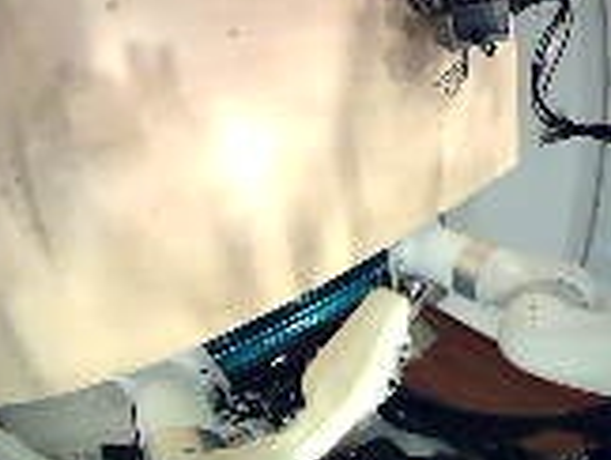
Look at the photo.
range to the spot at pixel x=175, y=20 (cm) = 20.7
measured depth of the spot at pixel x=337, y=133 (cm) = 32.0
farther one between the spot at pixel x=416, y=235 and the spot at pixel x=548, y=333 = spot at pixel x=416, y=235
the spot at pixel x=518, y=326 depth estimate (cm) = 26.6
